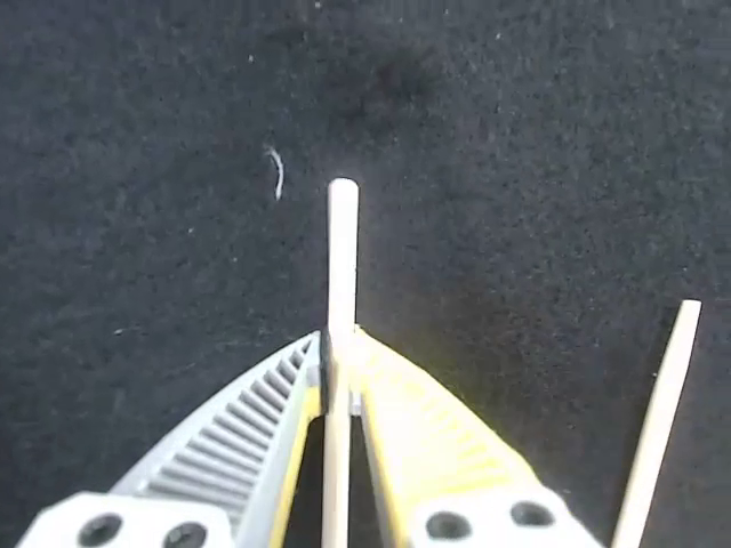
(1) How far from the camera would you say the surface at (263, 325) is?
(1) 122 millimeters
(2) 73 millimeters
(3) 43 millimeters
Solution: 1
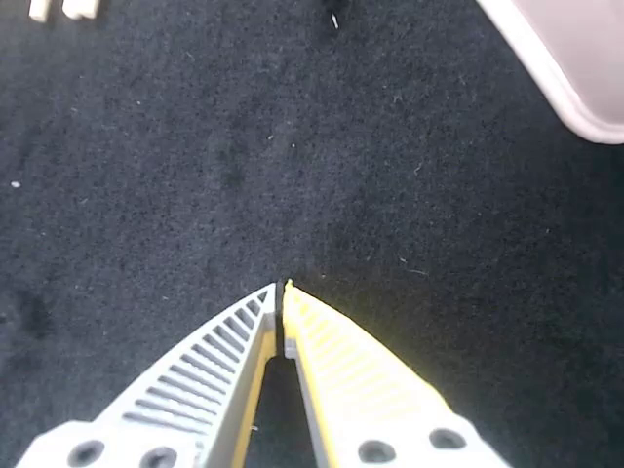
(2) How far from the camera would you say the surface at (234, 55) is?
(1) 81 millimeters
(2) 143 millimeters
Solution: 2
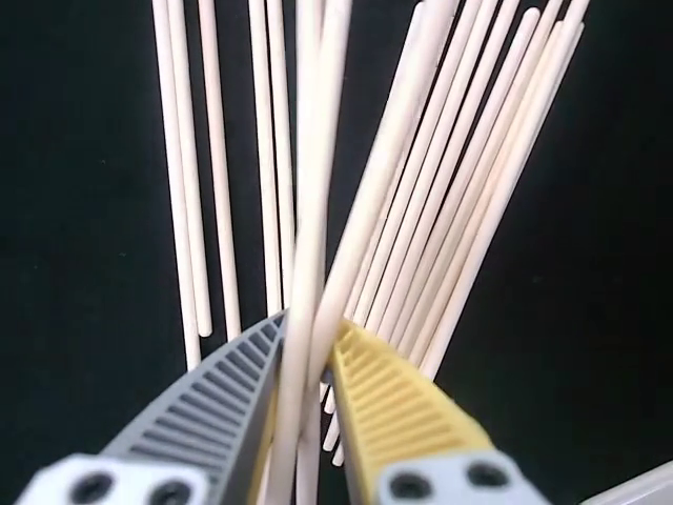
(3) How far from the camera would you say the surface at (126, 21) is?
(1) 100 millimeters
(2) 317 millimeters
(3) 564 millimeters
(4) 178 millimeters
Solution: 4
